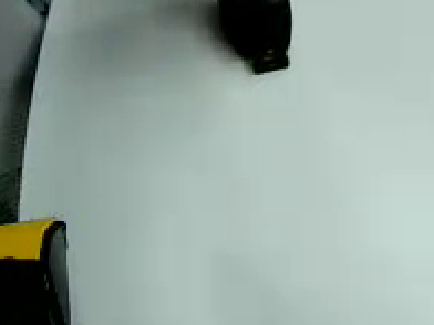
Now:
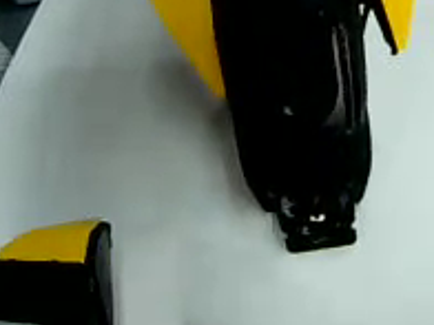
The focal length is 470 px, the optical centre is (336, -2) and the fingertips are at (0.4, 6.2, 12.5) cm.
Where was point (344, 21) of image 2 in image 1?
out of view
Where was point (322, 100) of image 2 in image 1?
out of view
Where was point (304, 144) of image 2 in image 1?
[257, 14]
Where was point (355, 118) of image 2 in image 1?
out of view
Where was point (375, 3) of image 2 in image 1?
out of view
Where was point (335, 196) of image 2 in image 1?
[276, 39]
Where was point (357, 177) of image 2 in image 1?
[285, 27]
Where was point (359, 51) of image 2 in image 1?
out of view
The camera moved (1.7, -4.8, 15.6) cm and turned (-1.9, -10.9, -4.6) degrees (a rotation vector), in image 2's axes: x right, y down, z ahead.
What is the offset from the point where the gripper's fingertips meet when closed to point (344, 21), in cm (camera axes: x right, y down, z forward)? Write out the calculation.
Same point in image 1: out of view, so can't triangulate
Depth ≈ 13.2 cm
Right of the camera = (x − centre x) × depth ÷ focal length = (344 − 336) × 13.2 ÷ 470 = 0.2 cm
Down from the camera = (y − centre y) × depth ÷ focal length = (21 − (-2)) × 13.2 ÷ 470 = 0.6 cm
From the fingertips = (right, down, depth) − fingertips = (0.2, 0.6, 13.2) − (0.4, 6.2, 12.5) = (-0.2, -5.6, 0.7) cm
If I closed now, would that point be between the fingertips? no
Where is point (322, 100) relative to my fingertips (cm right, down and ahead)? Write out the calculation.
Same point in image 1: out of view, so can't triangulate
Depth ≈ 13.2 cm
Right of the camera = (x − centre x) × depth ÷ focal length = (322 − 336) × 13.2 ÷ 470 = -0.4 cm
Down from the camera = (y − centre y) × depth ÷ focal length = (100 − (-2)) × 13.2 ÷ 470 = 2.9 cm
From the fingertips = (right, down, depth) − fingertips = (-0.4, 2.9, 13.2) − (0.4, 6.2, 12.5) = (-0.8, -3.3, 0.7) cm
If I closed now, would that point be between the fingertips? no
